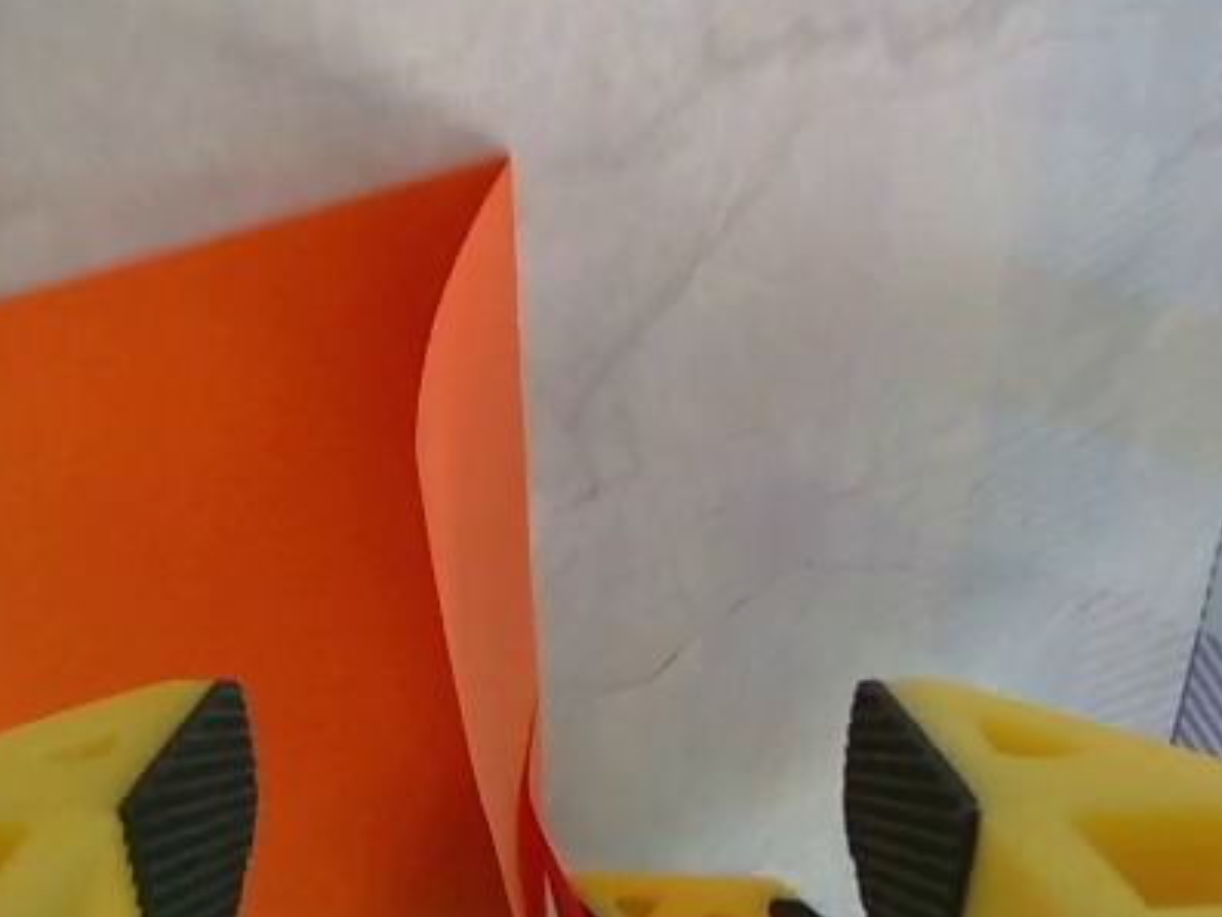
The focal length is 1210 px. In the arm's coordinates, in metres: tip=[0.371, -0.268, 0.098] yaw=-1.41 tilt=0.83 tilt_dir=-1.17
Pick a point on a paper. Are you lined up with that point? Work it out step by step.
Paper: at (229, 456)
Going straight down, the gripper lands at: (66, 459)
Gap right in the picture ≈ 0.021 m
Gap up in the picture ≈ -0.006 m
Picture right, in the arm's axes = (cos(yaw), sin(yaw)) = (cos(-1.41), sin(-1.41)) = (0.160, -0.987)
Picture up, in the arm's axes = (-sin(yaw), cos(yaw)) = (0.987, 0.160)
Move = gap right · picture right + gap up · picture up = 0.021 · (0.160, -0.987) + (-0.006) · (0.987, 0.160) = (-0.003, -0.022) m
Target = tip + move = (0.371, -0.268) + (-0.003, -0.022) = (0.368, -0.290) m
Length of the move = √((-0.003)² + (-0.022)²) = 0.022 m
Lined up (within 0.02 m)? 0.022 ≥ 0.02, so no
